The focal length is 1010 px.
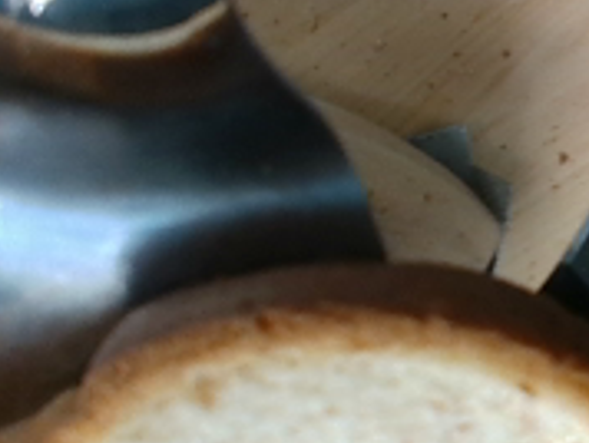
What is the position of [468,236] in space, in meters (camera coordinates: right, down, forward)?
(0.030, 0.003, 0.173)

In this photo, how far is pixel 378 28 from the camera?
168 millimetres

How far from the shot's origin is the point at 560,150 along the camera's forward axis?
0.189 meters

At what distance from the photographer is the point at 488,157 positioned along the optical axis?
0.186 meters

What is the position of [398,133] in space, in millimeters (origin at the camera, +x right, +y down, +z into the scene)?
(18, -16, 179)

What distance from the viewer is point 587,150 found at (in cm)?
19.1

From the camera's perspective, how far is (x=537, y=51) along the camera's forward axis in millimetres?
177

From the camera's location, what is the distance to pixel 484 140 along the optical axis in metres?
0.184

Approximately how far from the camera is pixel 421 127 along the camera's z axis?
179 mm

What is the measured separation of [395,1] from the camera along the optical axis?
16.7cm

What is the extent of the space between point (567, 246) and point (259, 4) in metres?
0.083

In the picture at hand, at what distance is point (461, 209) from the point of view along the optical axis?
0.561ft

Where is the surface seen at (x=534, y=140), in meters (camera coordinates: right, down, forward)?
(0.045, -0.015, 0.186)
